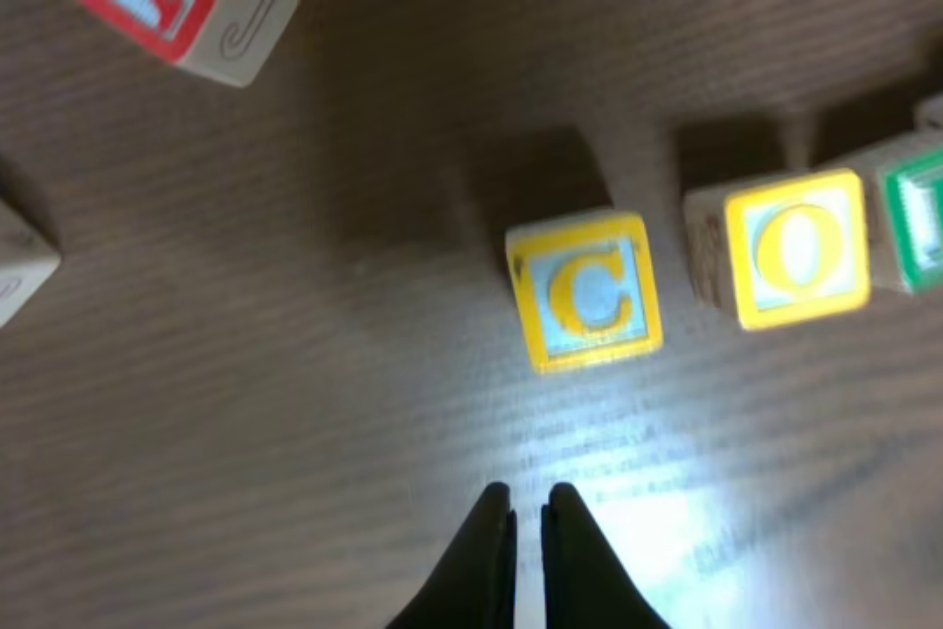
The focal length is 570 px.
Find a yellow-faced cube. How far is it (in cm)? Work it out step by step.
Pixel: (580, 259)
Edge pixels: (518, 303), (652, 276)
Size in the image = sqrt((652 - 518)**2 + (303 - 276)**2) = 137 px
Actual size ~ 2.9 cm
Depth = focal length * actual size / size in the image = 570 * 2.9 / 137 = 12.1 cm
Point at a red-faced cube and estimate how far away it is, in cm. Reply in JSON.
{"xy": [212, 35], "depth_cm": 11.3}
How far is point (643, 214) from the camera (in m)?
0.149
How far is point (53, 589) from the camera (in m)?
0.167
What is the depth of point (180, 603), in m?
0.169
